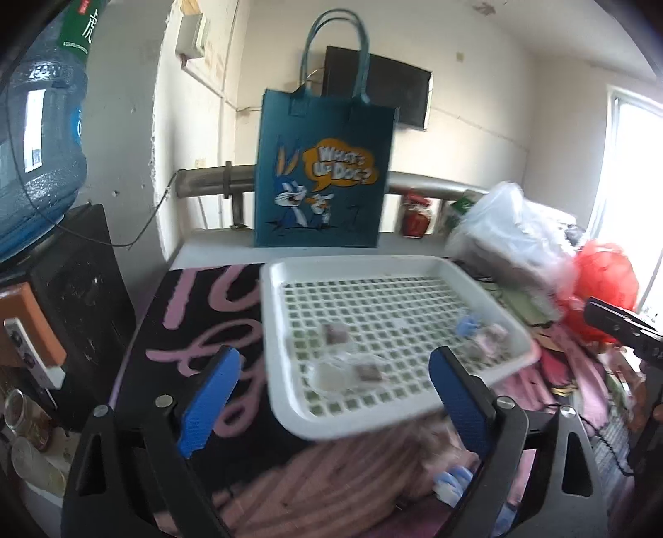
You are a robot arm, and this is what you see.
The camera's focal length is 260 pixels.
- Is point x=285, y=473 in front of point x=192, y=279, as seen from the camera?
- Yes.
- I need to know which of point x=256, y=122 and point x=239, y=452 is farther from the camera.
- Point x=256, y=122.
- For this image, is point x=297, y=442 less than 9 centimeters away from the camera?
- No.
